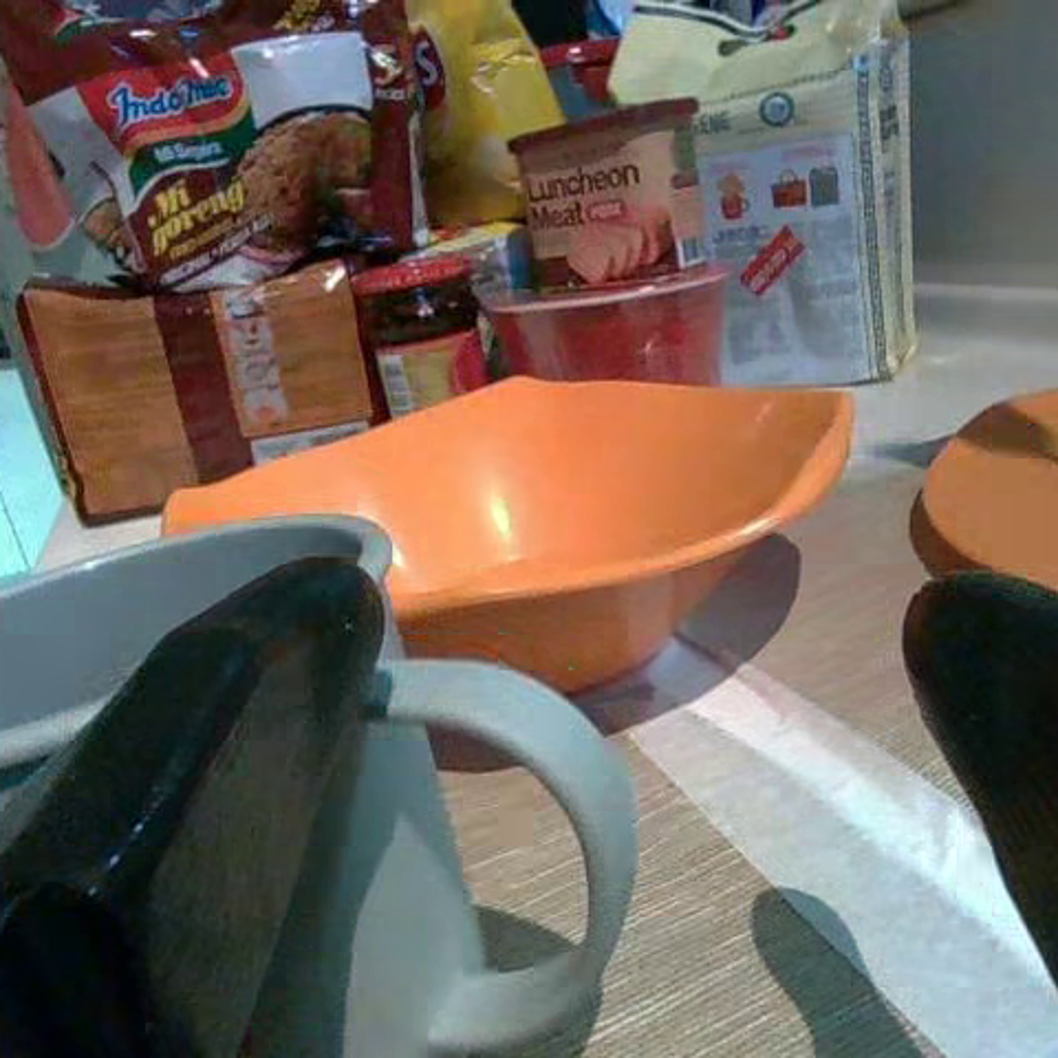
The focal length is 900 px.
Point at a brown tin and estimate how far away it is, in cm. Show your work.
Pixel: (605, 192)
Edge pixels: (528, 211), (696, 182)
Span in the image = √((696 - 528)² + (211 - 182)²) = 170 px
Real span ≈ 8.6 cm
Depth = focal length · real span / span in the image = 900 · 8.6 / 170 = 45.5 cm
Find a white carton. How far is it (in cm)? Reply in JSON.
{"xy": [810, 219], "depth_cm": 48.2}
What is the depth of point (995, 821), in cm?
8.5
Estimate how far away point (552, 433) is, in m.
0.341
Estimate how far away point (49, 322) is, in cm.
43.3
